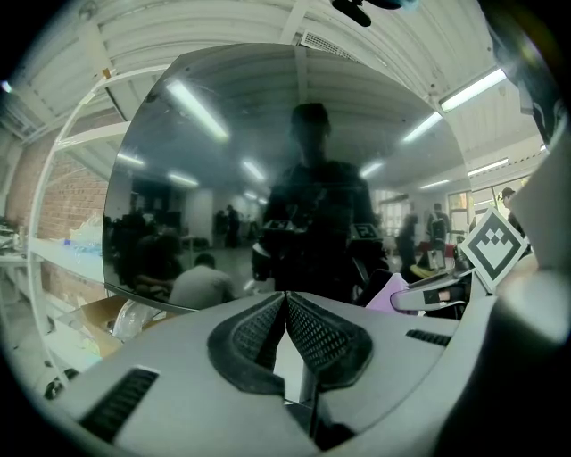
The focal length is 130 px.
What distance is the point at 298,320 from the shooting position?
0.298 feet

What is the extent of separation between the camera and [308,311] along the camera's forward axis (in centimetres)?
8.1

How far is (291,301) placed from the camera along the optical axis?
0.099 m
